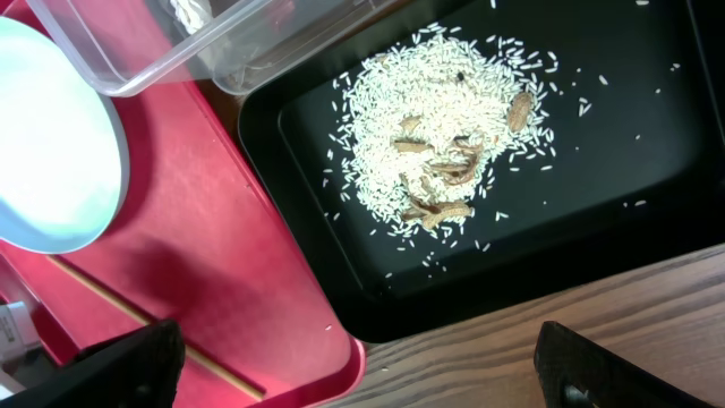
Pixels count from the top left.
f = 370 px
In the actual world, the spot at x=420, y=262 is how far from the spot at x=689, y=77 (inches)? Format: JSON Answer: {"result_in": 7.6}
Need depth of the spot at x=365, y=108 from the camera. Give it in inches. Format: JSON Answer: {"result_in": 9.6}
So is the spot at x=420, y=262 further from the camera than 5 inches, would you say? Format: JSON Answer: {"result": true}
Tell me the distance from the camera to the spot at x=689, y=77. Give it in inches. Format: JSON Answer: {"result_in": 8.1}
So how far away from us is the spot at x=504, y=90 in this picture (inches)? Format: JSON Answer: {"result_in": 8.8}
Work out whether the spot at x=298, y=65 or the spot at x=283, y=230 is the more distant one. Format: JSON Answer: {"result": "spot at x=283, y=230"}
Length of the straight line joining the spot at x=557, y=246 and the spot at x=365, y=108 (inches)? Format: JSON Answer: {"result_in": 6.3}
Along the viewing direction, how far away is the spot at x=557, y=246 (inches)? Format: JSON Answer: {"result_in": 9.8}
